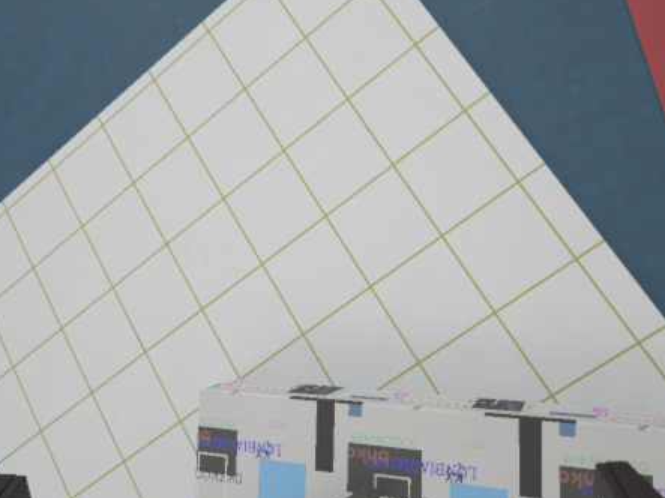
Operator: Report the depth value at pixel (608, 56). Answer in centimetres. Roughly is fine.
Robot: 31
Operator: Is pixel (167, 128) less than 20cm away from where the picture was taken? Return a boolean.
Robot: False
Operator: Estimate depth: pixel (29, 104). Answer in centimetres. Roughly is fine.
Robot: 46
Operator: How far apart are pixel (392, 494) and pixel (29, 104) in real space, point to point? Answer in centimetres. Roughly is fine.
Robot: 37
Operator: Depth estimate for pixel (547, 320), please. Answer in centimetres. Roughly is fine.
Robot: 31
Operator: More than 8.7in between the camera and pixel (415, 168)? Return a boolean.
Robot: True
